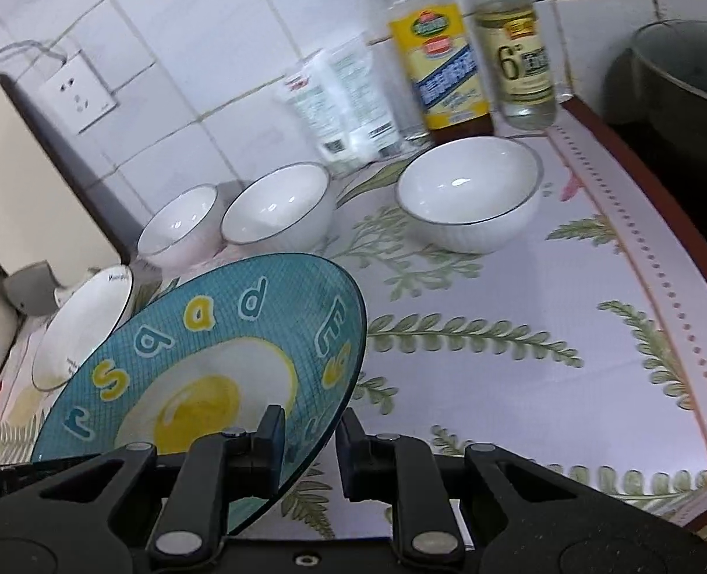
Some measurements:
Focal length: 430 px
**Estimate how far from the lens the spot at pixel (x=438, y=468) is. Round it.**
I'd estimate 4 in.

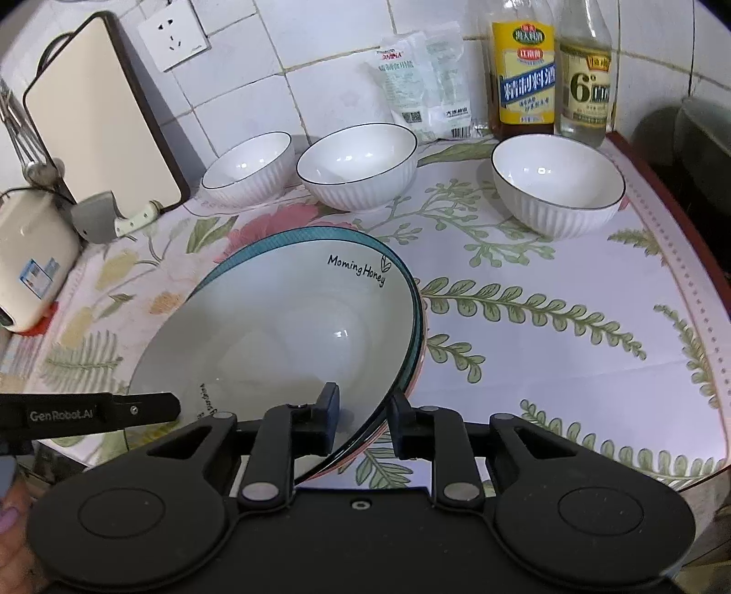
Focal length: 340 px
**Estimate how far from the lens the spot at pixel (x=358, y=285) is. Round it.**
I'd estimate 8 in.

